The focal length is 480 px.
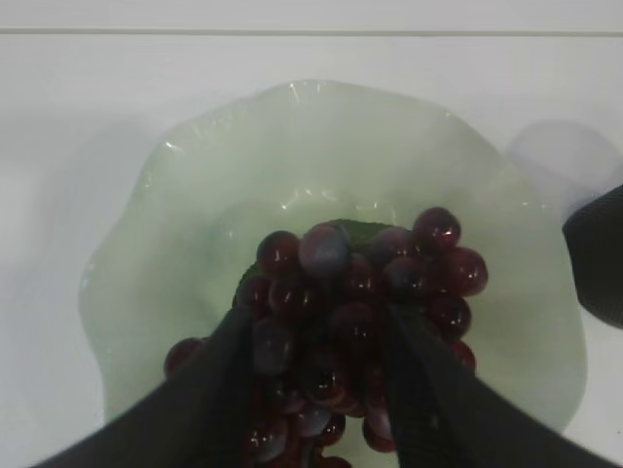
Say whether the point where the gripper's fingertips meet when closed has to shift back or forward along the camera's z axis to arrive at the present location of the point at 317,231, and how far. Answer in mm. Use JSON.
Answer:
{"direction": "forward", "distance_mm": 49}

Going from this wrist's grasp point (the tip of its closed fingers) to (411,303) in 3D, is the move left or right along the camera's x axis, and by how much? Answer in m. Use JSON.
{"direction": "right", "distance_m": 0.033}

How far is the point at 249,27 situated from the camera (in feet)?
1.069

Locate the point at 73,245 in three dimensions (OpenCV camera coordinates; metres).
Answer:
(-0.130, 0.015, 0.262)

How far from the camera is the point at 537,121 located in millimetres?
320

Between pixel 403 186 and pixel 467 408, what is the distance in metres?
0.199

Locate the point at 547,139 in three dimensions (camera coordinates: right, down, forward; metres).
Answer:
(0.154, -0.051, 0.316)

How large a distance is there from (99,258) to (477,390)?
0.582ft

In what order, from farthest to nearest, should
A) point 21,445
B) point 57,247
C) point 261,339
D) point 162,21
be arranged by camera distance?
point 162,21, point 57,247, point 21,445, point 261,339

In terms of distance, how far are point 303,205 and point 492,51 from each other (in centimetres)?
18.2

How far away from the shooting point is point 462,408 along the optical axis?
7.7 cm

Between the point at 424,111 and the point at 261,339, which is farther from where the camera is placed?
the point at 424,111

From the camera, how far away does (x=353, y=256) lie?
177mm

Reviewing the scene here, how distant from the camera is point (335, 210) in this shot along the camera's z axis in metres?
0.278

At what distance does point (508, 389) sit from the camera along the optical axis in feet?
0.724

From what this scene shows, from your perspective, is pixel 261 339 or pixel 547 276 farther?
pixel 547 276

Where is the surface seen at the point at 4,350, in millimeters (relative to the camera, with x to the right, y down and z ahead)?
(-153, 66, 240)

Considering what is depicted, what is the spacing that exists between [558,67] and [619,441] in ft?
0.782

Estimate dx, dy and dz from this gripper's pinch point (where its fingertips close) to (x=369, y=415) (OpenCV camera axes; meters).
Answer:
(0.019, 0.043, 0.060)

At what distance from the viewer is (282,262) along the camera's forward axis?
175mm

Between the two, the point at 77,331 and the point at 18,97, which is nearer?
the point at 77,331

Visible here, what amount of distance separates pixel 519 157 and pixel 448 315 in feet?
0.586

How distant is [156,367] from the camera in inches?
7.95

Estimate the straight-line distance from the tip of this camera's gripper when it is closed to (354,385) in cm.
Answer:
4.9

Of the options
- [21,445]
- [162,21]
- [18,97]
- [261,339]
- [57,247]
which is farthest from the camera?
[162,21]

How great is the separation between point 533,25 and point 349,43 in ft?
0.453

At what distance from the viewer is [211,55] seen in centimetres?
31.4
